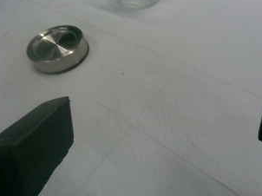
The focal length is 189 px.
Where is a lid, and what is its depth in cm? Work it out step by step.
Position in the image: (57, 47)
Edges: (33, 62), (83, 37)
Apparent size = √((83 − 33)² + (62 − 37)²) = 56 px
True size ≈ 6.5 cm
Distance = focal length × true size ÷ apparent size = 189 × 6.5 ÷ 56 = 21.9 cm
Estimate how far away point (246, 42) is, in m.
0.230
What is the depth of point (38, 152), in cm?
6.4
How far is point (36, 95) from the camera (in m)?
0.211
